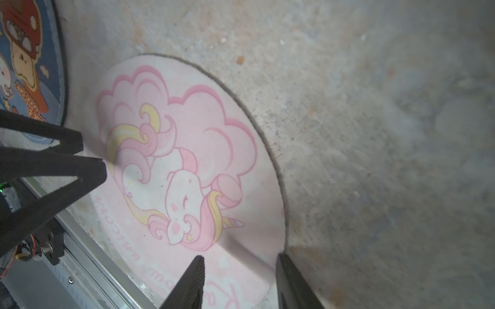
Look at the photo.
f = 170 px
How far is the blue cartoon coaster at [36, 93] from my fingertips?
The gap from the gripper tips to the blue cartoon coaster at [36, 93] is around 242 millimetres.
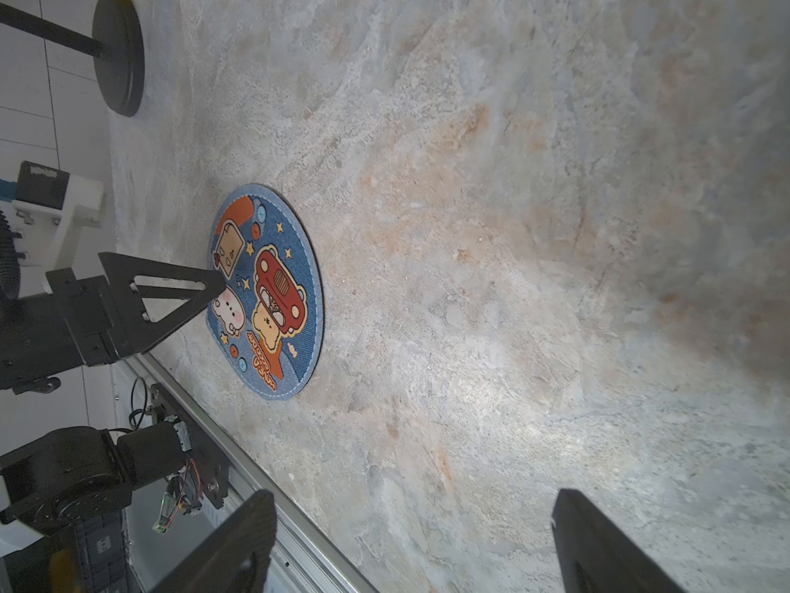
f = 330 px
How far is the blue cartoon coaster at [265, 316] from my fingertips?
The gap from the gripper tips to the blue cartoon coaster at [265, 316] is around 256 millimetres.
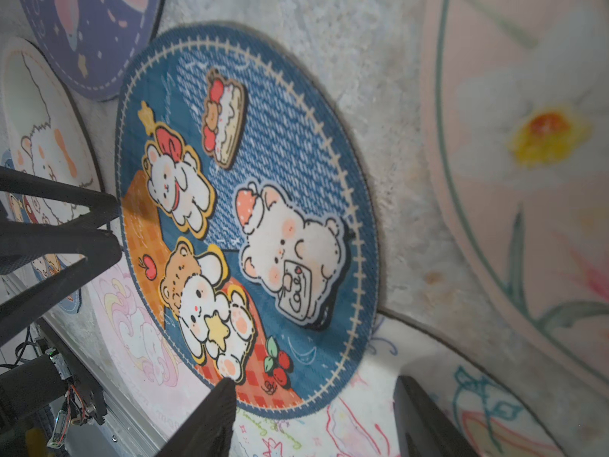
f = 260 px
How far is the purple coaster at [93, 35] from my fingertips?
The gap from the gripper tips to the purple coaster at [93, 35] is around 206 millimetres.
